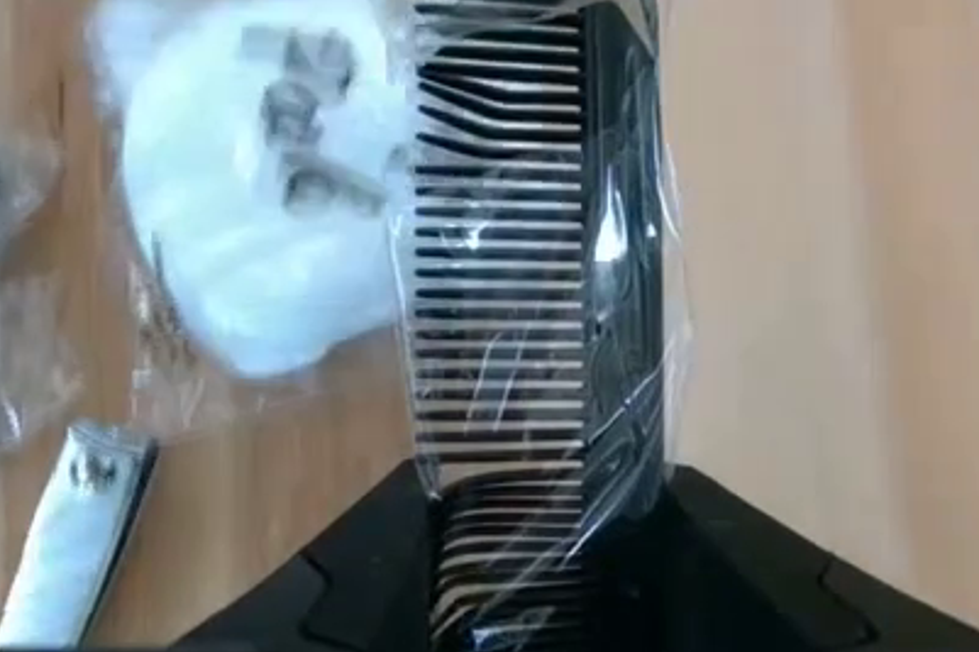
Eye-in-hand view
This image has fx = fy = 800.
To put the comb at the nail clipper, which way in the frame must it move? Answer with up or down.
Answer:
down
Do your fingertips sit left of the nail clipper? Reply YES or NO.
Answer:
NO
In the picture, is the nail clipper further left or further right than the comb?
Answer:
left
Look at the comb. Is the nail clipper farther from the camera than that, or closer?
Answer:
farther
